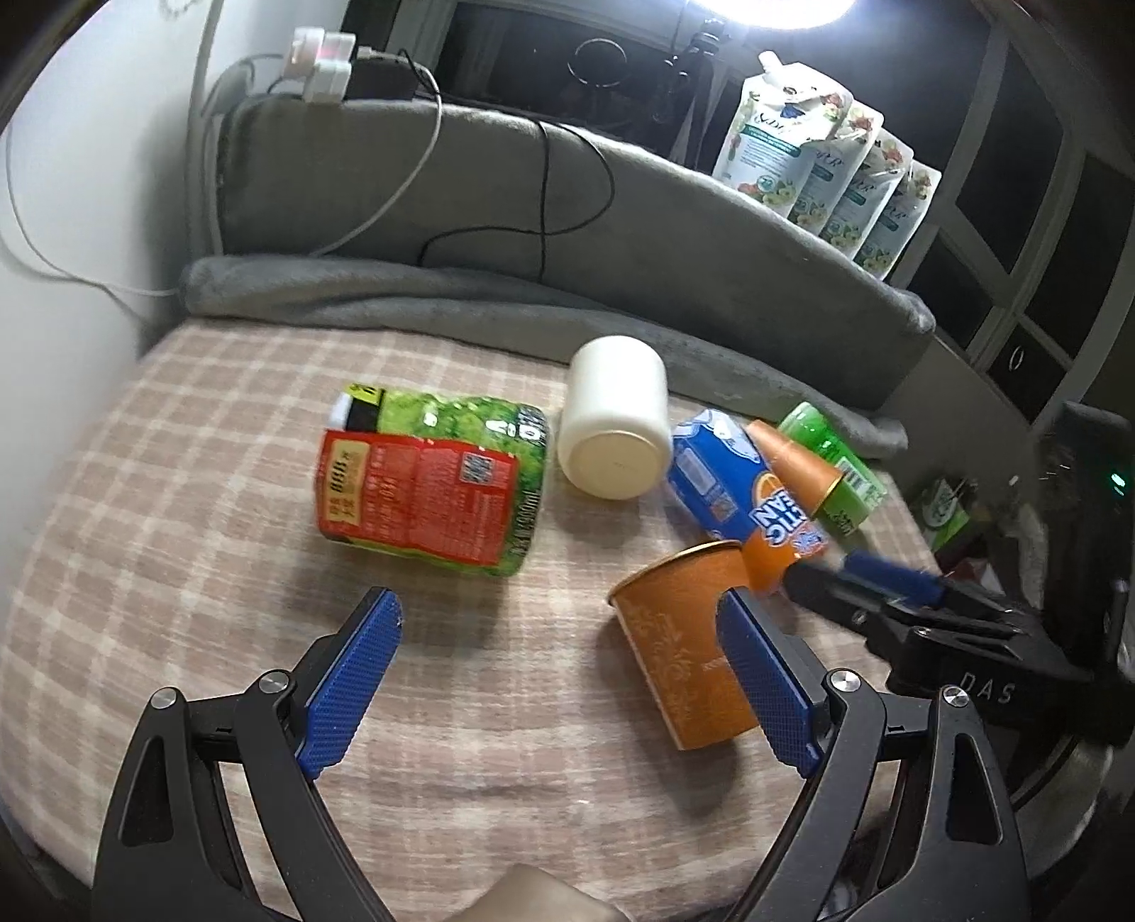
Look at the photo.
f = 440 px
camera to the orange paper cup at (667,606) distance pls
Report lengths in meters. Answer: The camera is 0.175 m from the orange paper cup at (667,606).
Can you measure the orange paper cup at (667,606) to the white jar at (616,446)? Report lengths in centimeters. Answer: Around 10.2 cm.
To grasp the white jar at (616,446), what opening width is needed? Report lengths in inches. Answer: 2.5 in, roughly.
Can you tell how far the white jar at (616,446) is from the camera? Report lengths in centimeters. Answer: 24.7 cm from the camera.
